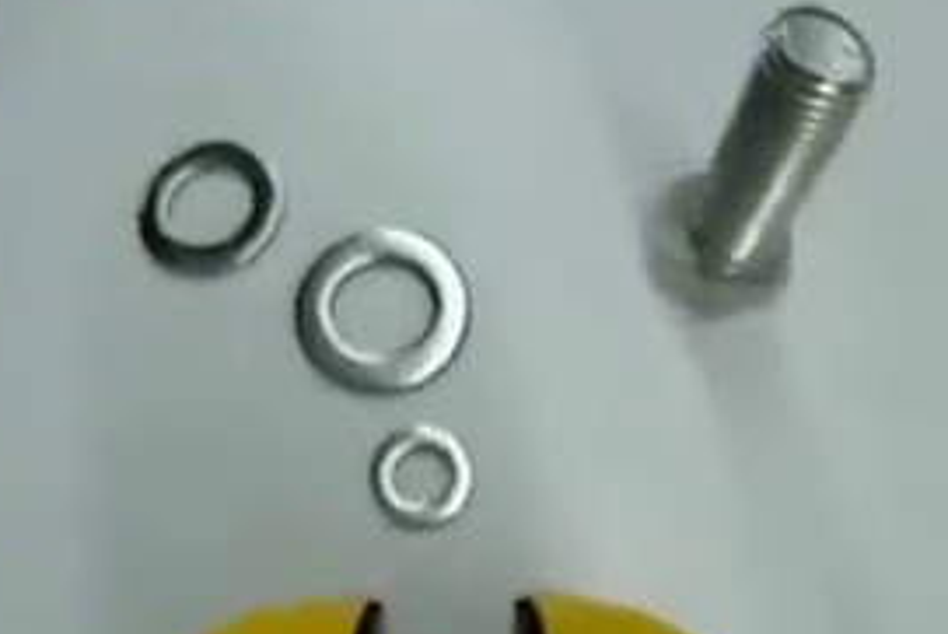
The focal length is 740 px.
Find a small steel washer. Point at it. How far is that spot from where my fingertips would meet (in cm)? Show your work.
Where the fingertips would meet: at (443, 611), depth ≈ 12.5 cm
Small steel washer: at (418, 474), depth ≈ 13.8 cm
Forward = object depth - fingertip depth = 13.8 - 12.5 = 1.3 cm
Right of the fingertips ≈ -0.5 cm
Down from the fingertips ≈ -2.3 cm
Total distance = √(forward² + right² + down²) = √(1.3² + (-0.5)² + (-2.3)²) = 2.7 cm
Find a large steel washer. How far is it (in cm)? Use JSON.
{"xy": [386, 309], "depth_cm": 15.5}
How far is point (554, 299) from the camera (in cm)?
15.3
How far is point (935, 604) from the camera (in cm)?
11.5
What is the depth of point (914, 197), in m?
0.160
